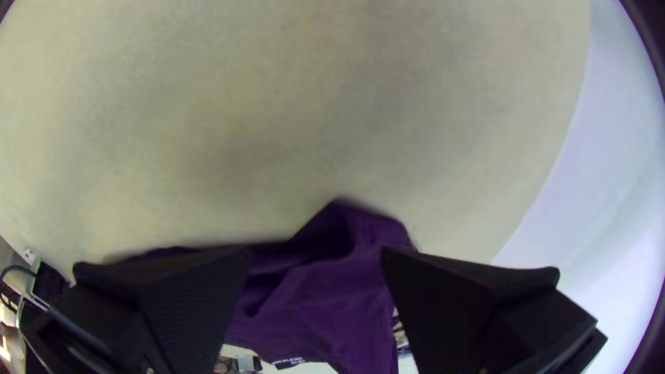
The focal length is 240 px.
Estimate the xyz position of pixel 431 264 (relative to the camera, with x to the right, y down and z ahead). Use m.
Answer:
(0.038, 0.024, 0.069)

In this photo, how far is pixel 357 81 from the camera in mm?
93

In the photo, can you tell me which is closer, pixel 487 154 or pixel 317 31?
pixel 317 31

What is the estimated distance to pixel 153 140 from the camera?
0.093 metres

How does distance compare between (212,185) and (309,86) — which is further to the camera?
(212,185)

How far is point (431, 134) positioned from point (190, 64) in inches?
4.83

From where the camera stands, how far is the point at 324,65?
0.086m

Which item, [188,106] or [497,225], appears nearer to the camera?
[188,106]

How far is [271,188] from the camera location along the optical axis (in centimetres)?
12.8

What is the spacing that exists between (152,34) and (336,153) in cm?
10.2

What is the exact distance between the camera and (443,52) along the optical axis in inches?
3.34

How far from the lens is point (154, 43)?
0.207ft

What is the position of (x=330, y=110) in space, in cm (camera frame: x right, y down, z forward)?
(0.7, -3.6, 10.1)

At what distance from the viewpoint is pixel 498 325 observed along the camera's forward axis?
0.126 feet

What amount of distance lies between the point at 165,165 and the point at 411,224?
17.7cm

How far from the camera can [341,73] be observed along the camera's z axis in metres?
0.089

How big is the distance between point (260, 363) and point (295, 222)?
774mm

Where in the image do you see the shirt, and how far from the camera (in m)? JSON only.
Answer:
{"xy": [312, 298], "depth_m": 0.195}
